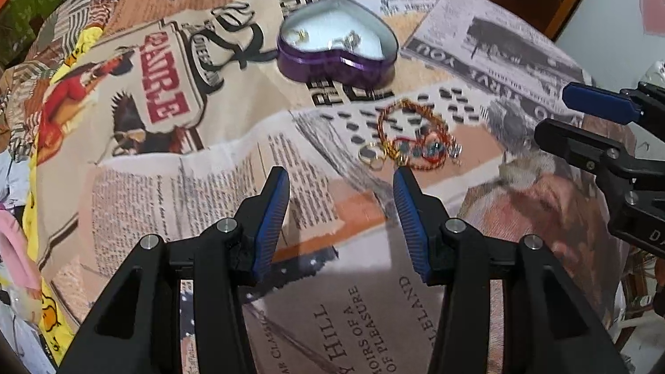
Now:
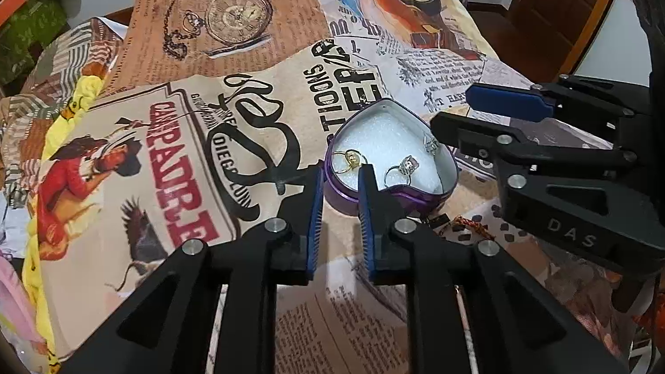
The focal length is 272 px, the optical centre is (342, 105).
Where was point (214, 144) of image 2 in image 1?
[194, 43]
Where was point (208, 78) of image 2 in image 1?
[197, 11]
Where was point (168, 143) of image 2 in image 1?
[156, 46]
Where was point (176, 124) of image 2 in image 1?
[165, 35]
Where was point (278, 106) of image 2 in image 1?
[251, 15]
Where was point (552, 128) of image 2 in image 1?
[513, 39]
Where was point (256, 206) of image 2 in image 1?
[222, 81]
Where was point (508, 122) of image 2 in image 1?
[465, 30]
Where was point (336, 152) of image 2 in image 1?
[289, 30]
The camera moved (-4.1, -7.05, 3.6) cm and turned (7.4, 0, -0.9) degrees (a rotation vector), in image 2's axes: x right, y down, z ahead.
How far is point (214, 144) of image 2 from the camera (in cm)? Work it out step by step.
Match in image 1: (194, 43)
Lens distortion: too large to triangulate
Depth by eye ≈ 22.4 cm
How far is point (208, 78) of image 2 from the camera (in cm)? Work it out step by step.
Match in image 1: (197, 11)
Lens distortion: too large to triangulate
Depth by eye ≈ 37.6 cm
